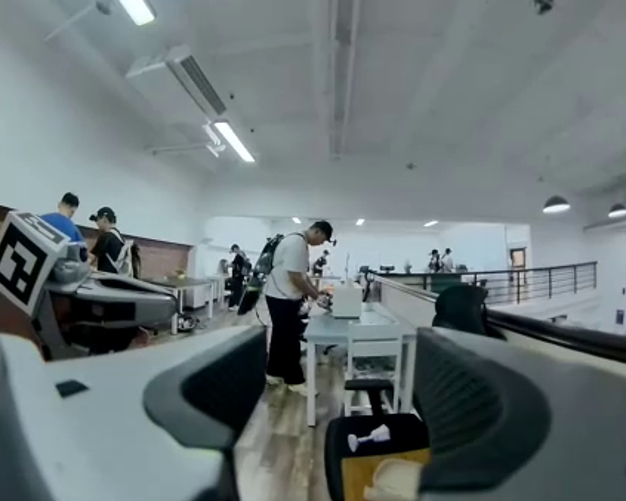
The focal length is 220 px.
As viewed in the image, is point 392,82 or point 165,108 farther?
point 392,82

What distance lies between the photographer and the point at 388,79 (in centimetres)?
221.9

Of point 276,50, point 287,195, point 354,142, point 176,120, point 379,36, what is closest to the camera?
point 379,36

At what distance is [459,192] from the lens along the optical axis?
396.4 cm

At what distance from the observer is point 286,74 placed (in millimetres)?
2203

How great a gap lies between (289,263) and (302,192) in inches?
109.84

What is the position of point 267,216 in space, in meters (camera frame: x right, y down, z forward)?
(-0.954, -0.687, 4.559)

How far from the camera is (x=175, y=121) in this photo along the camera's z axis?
220.7cm

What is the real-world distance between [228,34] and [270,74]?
0.70 meters

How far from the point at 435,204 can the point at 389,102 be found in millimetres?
2350

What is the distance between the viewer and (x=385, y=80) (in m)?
2.26

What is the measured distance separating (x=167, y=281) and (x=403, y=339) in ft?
11.77

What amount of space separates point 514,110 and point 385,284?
3339 millimetres

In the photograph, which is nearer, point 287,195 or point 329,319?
point 329,319

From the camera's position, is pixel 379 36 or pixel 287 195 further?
pixel 287 195

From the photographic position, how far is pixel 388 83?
2.30 m

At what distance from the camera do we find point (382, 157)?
4150mm

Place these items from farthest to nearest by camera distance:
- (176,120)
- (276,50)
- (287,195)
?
(287,195) → (176,120) → (276,50)

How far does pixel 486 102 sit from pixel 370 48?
1960 millimetres

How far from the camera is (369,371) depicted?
1567 millimetres

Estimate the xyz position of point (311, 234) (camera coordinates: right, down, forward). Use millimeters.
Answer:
(-15, -149, 2075)

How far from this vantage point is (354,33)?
57.74 inches

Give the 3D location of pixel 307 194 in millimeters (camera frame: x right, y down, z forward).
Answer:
(-131, -1132, 4423)
